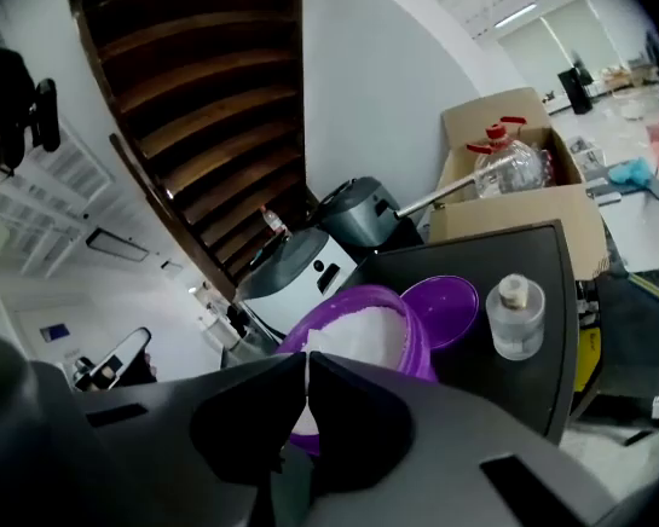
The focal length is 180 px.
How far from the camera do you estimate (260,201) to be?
1.557 m

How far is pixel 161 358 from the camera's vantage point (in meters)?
1.519

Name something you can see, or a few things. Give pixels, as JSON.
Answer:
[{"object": "thin white handle", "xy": [307, 370]}]

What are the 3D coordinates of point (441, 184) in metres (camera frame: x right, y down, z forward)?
(0.484, -0.334, 0.690)

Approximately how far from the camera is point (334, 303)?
235mm

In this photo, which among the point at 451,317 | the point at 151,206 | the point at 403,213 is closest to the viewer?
the point at 451,317

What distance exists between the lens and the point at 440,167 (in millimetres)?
1064

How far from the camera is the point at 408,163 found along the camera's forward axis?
1.180 metres

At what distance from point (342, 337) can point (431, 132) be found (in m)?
1.326

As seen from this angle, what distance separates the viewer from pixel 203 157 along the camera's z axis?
92.1 centimetres

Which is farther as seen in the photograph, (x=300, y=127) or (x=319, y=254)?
(x=300, y=127)

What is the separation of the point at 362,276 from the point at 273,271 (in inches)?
13.38

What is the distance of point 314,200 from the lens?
2.039 meters

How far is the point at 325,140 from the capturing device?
1.373 metres

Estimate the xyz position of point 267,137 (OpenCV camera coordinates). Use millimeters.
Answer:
(-447, -962, 1167)

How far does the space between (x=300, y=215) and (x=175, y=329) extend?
2.820 metres

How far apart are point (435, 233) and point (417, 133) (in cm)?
84.5

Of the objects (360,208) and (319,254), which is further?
(360,208)
